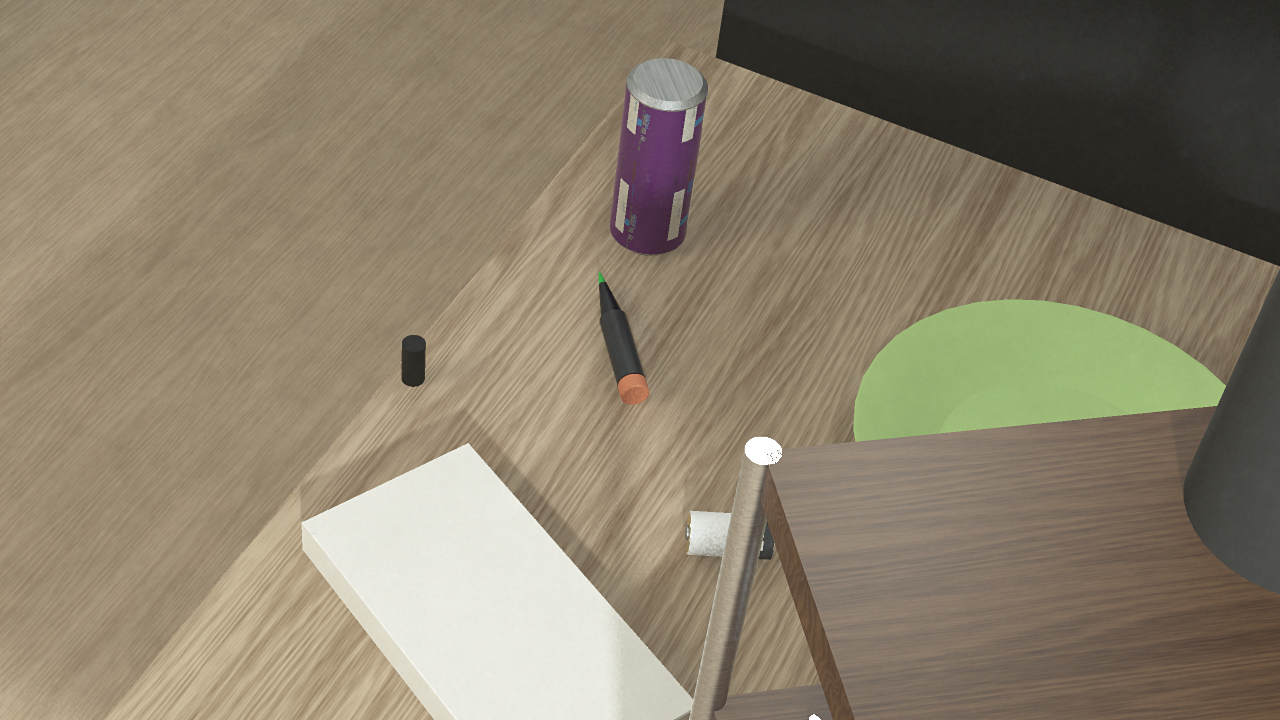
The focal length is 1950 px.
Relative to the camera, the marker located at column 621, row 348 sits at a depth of 1.25 meters.
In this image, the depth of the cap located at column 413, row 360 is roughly 1.21 meters.
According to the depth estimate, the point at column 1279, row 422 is 0.57 meters from the camera.
